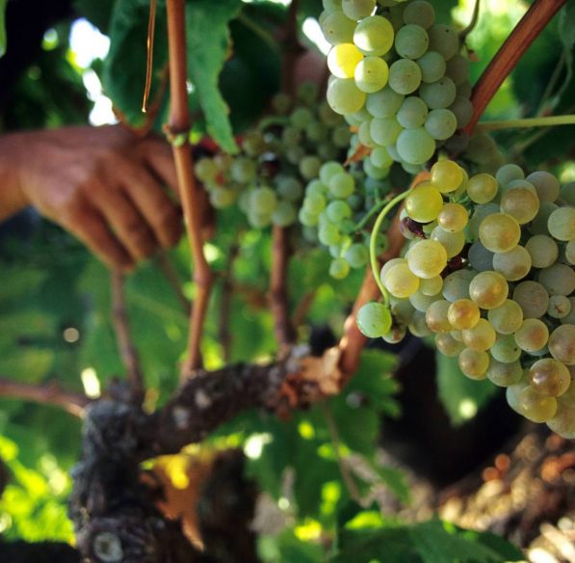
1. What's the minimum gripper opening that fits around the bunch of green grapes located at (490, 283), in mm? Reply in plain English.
The width of the bunch of green grapes located at (490, 283) is 84 mm.
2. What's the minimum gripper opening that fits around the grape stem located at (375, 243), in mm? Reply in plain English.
The width of the grape stem located at (375, 243) is 3 mm.
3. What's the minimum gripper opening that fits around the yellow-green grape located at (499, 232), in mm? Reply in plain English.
The width of the yellow-green grape located at (499, 232) is 15 mm.
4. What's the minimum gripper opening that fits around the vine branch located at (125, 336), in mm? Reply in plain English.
The width of the vine branch located at (125, 336) is 9 mm.
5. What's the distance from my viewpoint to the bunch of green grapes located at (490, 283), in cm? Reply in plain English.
The camera sees the bunch of green grapes located at (490, 283) at a depth of 37.2 cm.
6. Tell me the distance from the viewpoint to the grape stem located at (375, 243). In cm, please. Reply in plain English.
The depth of the grape stem located at (375, 243) is 42.3 cm.
